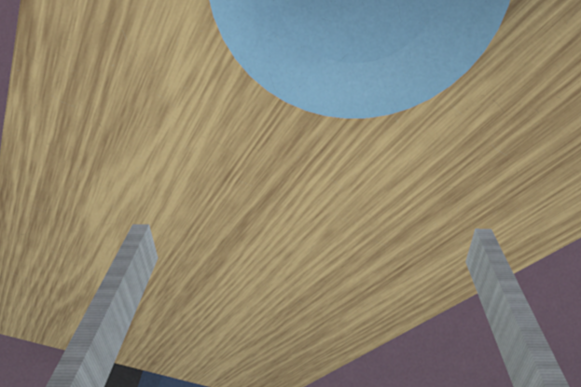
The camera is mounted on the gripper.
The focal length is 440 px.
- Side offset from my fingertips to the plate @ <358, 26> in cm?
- right 3.3cm
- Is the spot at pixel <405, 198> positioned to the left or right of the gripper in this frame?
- right
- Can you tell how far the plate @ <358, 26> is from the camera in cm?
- 33.6cm
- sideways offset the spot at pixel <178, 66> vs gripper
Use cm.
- left 11.7cm
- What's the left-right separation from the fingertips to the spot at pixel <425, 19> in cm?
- right 8.3cm
